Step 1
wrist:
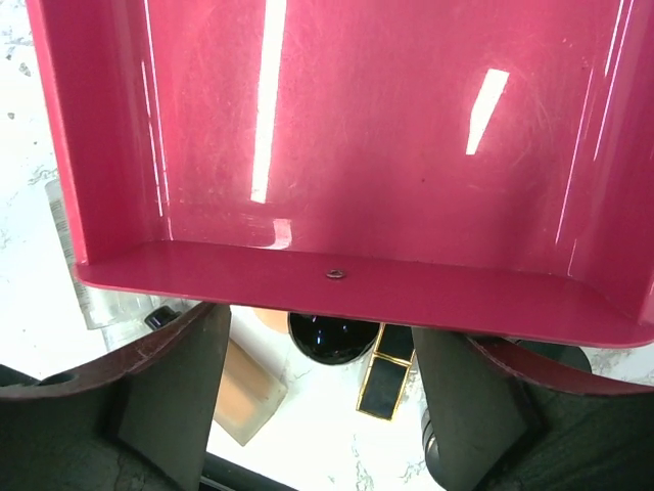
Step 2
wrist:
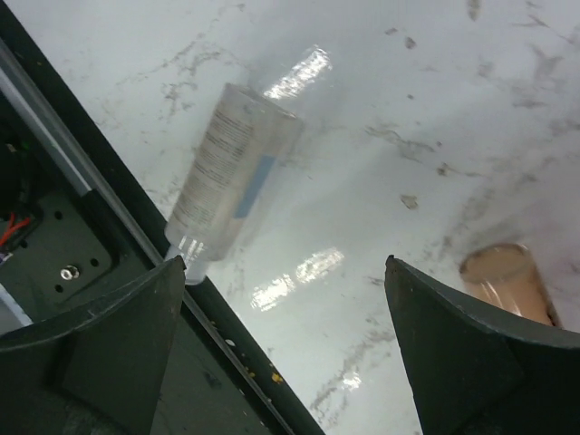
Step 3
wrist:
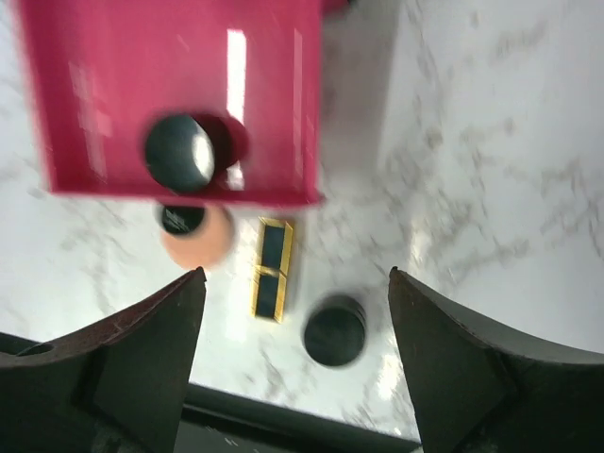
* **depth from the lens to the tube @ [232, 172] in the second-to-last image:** 18.2 centimetres
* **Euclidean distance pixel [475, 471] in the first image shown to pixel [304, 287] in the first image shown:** 6.5 centimetres
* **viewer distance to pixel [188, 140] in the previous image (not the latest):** 22.3 centimetres
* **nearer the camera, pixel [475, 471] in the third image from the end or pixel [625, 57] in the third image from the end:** pixel [475, 471] in the third image from the end
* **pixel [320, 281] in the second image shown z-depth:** 23.1 centimetres
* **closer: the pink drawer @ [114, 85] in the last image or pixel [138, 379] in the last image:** pixel [138, 379] in the last image
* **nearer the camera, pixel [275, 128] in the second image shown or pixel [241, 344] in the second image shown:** pixel [275, 128] in the second image shown
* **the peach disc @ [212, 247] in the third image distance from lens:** 28.8 centimetres
